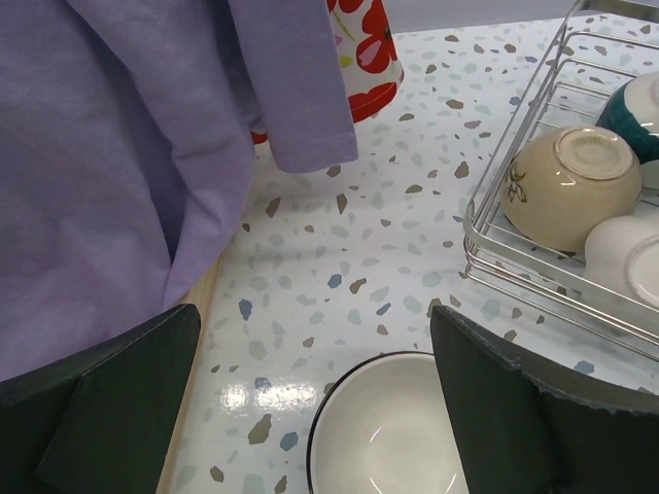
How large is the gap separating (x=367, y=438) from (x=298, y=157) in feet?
0.643

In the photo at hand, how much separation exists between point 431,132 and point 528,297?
0.218 m

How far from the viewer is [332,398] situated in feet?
0.784

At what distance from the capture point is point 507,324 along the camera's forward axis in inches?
13.88

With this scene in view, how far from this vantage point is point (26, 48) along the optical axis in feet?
0.641

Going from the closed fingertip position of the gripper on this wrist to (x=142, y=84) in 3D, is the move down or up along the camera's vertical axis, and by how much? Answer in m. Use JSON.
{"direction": "up", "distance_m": 0.117}

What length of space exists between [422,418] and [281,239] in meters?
0.226

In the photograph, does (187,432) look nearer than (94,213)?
No

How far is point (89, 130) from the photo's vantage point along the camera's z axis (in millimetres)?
230

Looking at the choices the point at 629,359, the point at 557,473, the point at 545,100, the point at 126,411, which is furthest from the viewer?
the point at 545,100

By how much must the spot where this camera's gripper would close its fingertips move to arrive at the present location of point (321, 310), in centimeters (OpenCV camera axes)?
(-0.5, 3.1, 22.6)

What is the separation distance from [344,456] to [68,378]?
0.661 ft

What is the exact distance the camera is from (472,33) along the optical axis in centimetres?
54.7

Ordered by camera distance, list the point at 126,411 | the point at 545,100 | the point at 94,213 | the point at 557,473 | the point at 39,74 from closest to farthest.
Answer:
the point at 557,473
the point at 126,411
the point at 39,74
the point at 94,213
the point at 545,100

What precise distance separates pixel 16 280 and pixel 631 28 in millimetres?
738

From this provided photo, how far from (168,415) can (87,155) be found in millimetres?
188

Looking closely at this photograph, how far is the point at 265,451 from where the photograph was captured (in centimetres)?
32.0

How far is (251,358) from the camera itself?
1.173 feet

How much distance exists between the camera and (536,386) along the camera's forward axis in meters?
0.076

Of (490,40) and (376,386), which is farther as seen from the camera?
(490,40)

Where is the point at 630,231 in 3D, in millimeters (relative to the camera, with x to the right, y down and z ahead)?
(230, -15, 309)

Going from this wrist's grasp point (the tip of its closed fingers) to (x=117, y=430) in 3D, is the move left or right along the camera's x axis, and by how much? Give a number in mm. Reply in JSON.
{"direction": "left", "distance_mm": 42}

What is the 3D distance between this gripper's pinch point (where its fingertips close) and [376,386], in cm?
12.5

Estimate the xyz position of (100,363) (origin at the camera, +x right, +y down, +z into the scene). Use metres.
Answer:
(-0.052, 0.025, 0.088)

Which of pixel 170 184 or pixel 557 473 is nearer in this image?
pixel 557 473

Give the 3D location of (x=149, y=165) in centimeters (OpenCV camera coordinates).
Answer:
(-13.0, -5.9, 27.8)

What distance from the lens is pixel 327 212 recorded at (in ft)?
1.398
